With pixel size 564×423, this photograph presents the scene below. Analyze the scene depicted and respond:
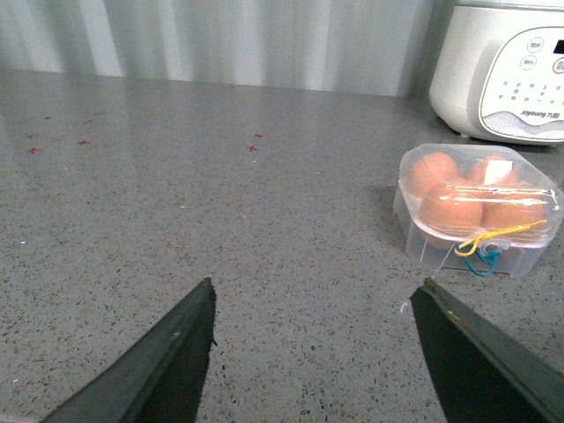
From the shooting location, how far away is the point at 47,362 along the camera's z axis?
18.5cm

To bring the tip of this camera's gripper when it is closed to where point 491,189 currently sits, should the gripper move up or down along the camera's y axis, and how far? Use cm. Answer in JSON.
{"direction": "up", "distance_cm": 4.0}

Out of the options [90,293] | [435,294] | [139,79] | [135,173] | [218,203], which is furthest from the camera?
[139,79]

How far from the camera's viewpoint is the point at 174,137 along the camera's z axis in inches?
18.16

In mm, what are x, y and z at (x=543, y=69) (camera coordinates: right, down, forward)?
(314, -177, 418)

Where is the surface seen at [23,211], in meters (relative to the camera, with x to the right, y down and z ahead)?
(-0.222, -0.005, 0.300)

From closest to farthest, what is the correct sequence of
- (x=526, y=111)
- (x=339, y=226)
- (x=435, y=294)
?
1. (x=435, y=294)
2. (x=339, y=226)
3. (x=526, y=111)

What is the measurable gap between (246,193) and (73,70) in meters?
0.65

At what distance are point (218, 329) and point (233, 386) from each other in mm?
38

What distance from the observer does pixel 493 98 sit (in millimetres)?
444

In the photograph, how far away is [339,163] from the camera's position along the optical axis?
417 millimetres

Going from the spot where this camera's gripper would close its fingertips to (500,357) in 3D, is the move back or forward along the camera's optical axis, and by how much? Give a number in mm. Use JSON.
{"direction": "back", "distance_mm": 33}

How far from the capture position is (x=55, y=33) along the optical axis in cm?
70.9

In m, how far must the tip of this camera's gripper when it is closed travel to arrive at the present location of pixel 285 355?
0.11

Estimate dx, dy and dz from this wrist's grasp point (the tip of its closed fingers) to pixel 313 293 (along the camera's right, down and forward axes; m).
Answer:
(0.013, 0.030, 0.134)

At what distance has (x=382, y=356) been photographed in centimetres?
19.7

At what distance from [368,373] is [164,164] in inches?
11.97

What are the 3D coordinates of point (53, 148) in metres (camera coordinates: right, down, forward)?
(-0.269, -0.080, 0.412)

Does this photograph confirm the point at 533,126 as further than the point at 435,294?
Yes

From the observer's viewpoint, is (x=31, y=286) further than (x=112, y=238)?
No

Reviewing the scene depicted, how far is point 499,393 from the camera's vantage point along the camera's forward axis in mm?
68

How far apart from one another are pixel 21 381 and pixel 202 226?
0.503ft

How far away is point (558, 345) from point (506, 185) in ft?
0.36

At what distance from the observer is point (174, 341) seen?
0.07 m

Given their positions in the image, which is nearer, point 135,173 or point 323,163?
point 135,173

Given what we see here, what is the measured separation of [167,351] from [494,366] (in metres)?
0.07

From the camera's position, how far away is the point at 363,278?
0.823 ft
